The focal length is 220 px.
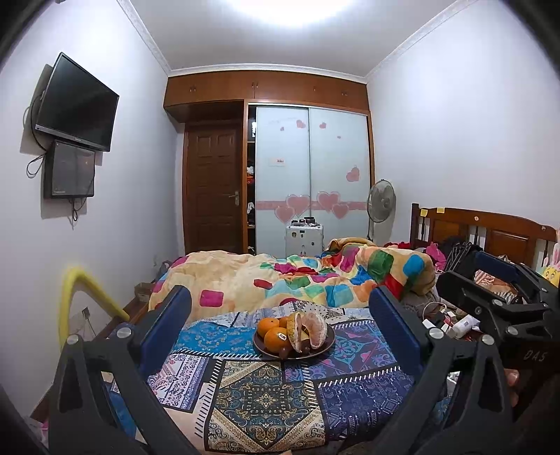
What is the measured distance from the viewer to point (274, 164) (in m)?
2.293

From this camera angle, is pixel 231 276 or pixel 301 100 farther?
pixel 301 100

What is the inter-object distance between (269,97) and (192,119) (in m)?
1.141

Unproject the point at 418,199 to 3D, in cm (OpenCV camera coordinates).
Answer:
(123.4, -23.2, 163.2)

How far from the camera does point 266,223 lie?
2344 mm

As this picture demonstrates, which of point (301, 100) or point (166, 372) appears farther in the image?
point (301, 100)

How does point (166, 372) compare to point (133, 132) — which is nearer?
point (166, 372)

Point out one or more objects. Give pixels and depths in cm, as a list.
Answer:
- plate (324, 348): 40.7 cm
- fruit (292, 333): 39.2 cm

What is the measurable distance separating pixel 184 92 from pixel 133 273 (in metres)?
2.062

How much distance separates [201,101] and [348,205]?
2.103m

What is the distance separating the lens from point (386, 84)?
1.816 m

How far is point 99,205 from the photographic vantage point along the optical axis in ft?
3.551

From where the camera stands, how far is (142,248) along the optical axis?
173.2cm

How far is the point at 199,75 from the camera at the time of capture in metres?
2.002

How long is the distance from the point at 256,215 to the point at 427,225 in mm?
1719

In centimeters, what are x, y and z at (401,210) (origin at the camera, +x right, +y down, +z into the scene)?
(120.5, -14.8, 190.5)

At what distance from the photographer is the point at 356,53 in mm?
1666

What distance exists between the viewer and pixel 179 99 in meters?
2.014
